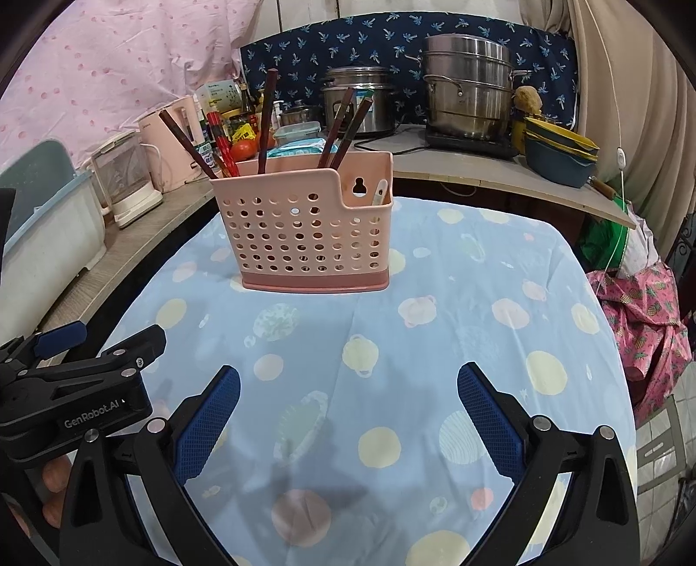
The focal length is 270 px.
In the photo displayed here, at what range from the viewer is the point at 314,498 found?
0.160m

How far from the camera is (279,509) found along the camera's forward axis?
152mm

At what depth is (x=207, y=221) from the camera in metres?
0.537

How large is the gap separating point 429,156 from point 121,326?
761 millimetres

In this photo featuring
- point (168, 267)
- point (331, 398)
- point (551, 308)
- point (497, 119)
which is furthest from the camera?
point (497, 119)

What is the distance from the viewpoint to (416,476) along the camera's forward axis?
16.7cm

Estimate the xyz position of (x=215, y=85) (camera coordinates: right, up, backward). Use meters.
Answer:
(-0.583, 0.900, -0.803)

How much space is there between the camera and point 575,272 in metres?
0.314

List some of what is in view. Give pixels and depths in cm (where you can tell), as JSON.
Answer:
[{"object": "white spoon", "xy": [379, 192], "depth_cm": 28.8}, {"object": "rice cooker", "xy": [358, 96]}, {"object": "steel steamer", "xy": [469, 87], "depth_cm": 50.3}]

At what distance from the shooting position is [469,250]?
361 millimetres

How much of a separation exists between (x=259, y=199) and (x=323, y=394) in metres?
0.195

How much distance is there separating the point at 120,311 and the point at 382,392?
17.46 inches

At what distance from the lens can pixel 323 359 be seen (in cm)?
25.1

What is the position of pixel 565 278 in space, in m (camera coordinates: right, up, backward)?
(0.320, 0.021, -0.306)

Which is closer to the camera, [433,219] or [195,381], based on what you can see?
[195,381]

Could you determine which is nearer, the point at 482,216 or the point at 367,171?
the point at 367,171

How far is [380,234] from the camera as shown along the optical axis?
27.1cm

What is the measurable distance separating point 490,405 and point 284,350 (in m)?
0.218
